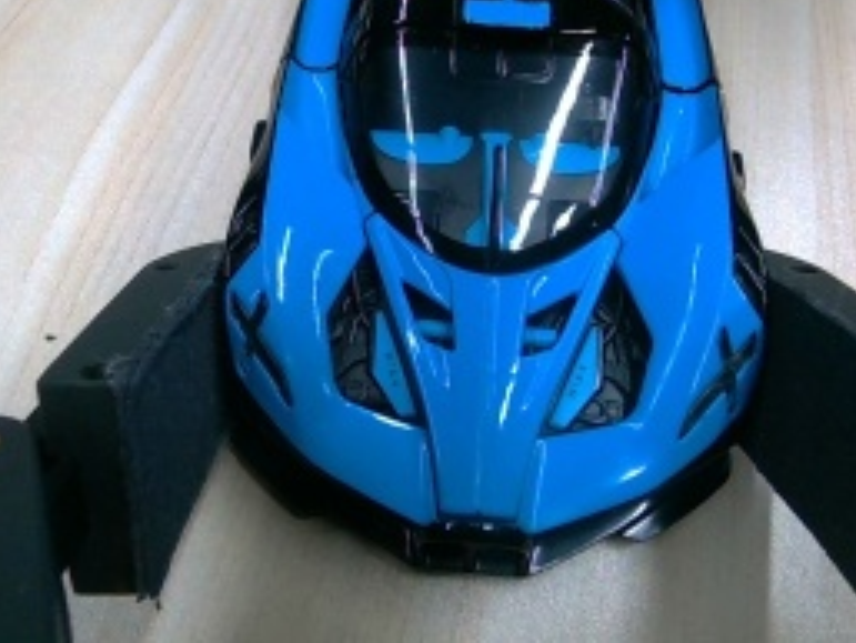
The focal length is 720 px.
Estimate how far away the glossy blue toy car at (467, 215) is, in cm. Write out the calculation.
Real size ≈ 6.0 cm
Edges: (254, 161), (761, 290)
Size in the image = √((761 − 254)² + (290 − 161)²) = 523 px
Distance = focal length × real size ÷ size in the image = 720 × 6.0 ÷ 523 = 8.3 cm
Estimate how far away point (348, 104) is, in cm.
9.0
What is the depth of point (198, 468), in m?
0.077
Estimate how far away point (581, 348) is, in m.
0.077
